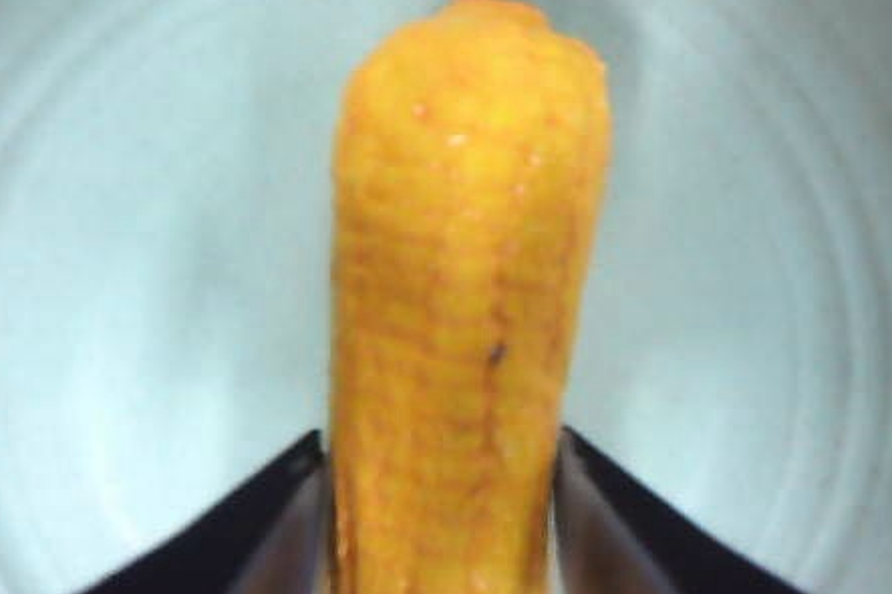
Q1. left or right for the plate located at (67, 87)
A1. left

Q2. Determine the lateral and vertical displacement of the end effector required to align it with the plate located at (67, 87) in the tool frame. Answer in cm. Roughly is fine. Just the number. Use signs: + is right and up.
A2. (-6, 5)

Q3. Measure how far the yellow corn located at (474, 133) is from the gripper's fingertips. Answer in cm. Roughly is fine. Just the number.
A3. 5

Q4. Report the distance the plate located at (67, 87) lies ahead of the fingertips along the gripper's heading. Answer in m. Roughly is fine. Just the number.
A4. 0.03

